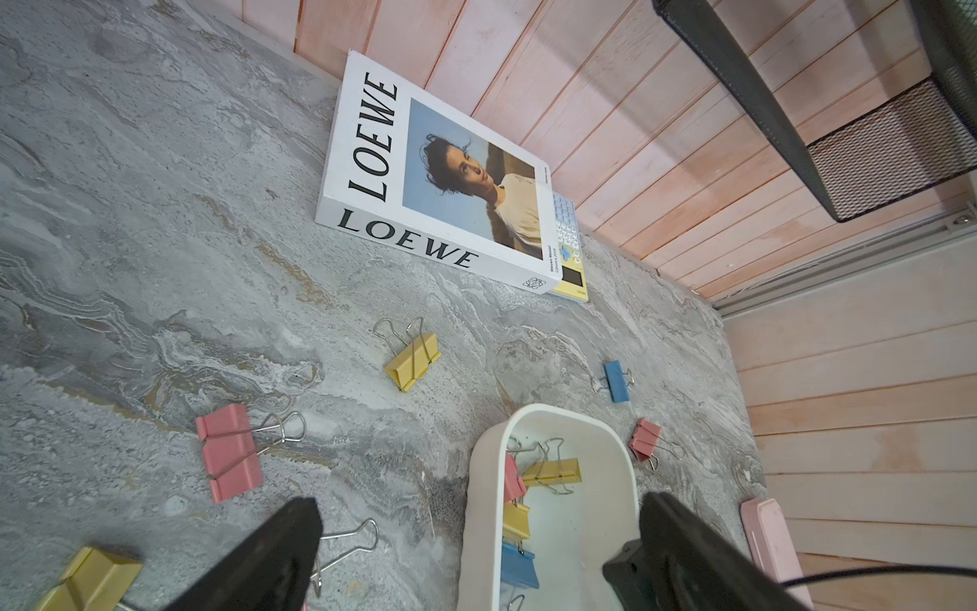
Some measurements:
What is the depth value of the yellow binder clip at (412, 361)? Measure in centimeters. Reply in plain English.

From where the picture was taken, the yellow binder clip at (412, 361) is about 29.3 cm away.

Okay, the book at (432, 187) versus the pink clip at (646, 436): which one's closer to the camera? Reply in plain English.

Of the book at (432, 187) and the pink clip at (646, 436), the one in front from the camera's view is the book.

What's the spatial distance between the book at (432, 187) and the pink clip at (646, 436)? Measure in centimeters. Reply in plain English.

As the crow flies, the book at (432, 187) to the pink clip at (646, 436) is 38.4 cm.

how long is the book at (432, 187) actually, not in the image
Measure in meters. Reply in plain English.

From one end to the other, the book at (432, 187) is roughly 0.263 m.

